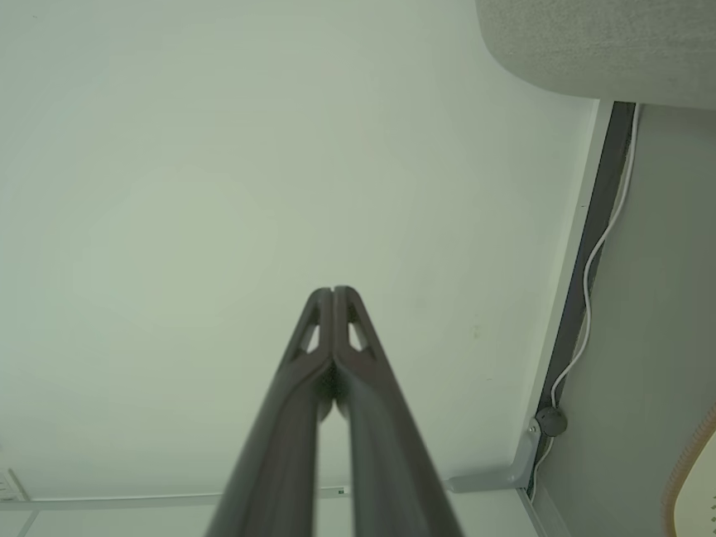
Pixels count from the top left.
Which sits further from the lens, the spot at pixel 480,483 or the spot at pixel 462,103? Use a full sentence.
Between the spot at pixel 462,103 and the spot at pixel 480,483, the one lying at greater depth is the spot at pixel 480,483.
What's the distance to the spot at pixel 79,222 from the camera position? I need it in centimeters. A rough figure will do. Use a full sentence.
In this image, the depth of the spot at pixel 79,222 is roughly 65 cm.
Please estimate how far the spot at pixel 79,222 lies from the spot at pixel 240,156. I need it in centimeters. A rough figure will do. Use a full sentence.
Going straight from the spot at pixel 79,222 to the spot at pixel 240,156 covers 30 cm.
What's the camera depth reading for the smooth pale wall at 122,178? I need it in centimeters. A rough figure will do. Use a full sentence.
Seen from the camera, the smooth pale wall at 122,178 lies at a depth of 63 cm.
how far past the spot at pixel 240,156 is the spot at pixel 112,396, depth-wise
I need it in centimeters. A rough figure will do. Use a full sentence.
The offset in depth of the spot at pixel 112,396 relative to the spot at pixel 240,156 is 18 cm.
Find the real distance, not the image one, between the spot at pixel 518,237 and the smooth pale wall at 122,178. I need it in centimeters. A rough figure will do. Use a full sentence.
The distance from the spot at pixel 518,237 to the smooth pale wall at 122,178 is 69 cm.
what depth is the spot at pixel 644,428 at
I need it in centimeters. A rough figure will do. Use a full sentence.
The estimated depth of the spot at pixel 644,428 from the camera is 70 cm.
